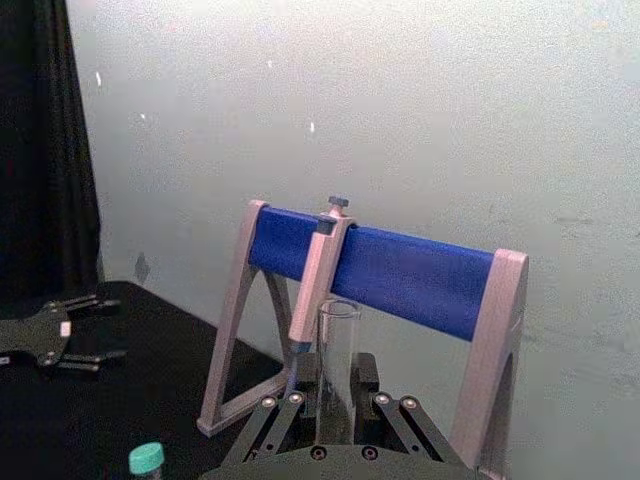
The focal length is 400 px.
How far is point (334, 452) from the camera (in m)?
0.10
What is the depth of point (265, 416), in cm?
12.7
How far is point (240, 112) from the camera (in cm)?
59.8
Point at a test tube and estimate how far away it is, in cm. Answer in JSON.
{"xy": [338, 315], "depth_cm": 14.4}
